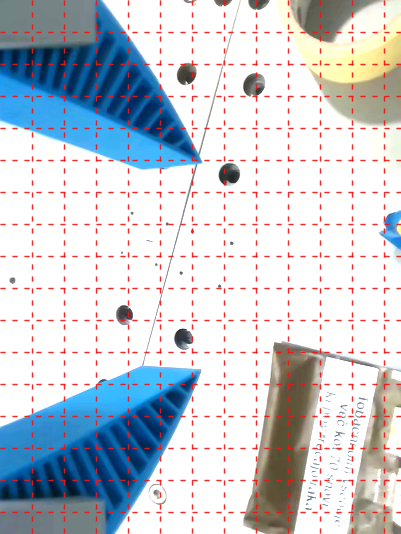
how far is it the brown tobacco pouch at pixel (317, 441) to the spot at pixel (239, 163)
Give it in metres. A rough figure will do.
0.22 m

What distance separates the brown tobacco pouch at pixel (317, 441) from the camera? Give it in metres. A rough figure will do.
0.37 m

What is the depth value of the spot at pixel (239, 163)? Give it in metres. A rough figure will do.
0.40 m

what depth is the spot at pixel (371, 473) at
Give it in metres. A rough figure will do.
0.35 m

